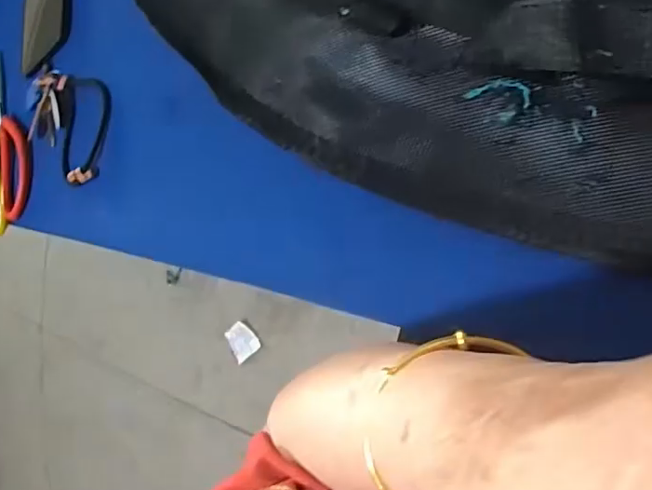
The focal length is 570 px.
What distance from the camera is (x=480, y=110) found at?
0.284 m

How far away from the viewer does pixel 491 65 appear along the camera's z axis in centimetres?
27.8

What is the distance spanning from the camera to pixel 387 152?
1.017ft

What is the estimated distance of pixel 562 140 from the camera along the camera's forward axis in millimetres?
269

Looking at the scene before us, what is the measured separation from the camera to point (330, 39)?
321mm

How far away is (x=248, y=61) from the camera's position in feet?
1.123
